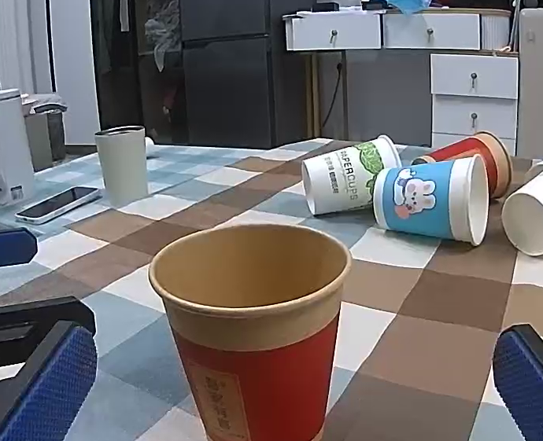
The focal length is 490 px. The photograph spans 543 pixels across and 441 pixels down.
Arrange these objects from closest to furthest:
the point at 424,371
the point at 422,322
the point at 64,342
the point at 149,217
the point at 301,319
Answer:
the point at 64,342, the point at 301,319, the point at 424,371, the point at 422,322, the point at 149,217

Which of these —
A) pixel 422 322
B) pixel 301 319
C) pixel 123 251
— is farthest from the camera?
pixel 123 251

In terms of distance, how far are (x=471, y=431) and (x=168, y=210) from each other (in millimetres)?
399

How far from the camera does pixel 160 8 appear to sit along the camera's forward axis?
2.57 metres

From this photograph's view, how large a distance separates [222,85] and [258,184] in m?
1.88

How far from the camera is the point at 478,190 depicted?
14.98 inches

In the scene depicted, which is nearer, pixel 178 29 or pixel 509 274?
pixel 509 274

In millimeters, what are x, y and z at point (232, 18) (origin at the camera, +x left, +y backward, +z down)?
(197, -2202, -980)

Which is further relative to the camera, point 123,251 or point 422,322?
point 123,251

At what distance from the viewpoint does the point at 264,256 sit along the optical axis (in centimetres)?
21.0

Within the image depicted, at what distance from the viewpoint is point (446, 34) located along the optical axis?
184.7 centimetres

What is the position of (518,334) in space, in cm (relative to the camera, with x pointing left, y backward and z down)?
(-5.4, -9.5, 2.6)

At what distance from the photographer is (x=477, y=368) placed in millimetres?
239

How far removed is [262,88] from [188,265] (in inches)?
84.79

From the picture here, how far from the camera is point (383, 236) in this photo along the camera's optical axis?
416mm

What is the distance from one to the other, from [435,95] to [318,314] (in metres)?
2.01

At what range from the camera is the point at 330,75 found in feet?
8.03

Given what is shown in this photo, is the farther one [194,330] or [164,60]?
[164,60]

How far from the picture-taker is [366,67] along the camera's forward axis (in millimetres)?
2341

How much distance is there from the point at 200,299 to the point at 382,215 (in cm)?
25.0

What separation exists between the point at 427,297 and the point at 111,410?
21.4 centimetres

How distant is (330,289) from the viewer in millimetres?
158

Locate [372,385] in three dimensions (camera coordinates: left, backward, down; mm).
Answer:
(-52, -237, 86)
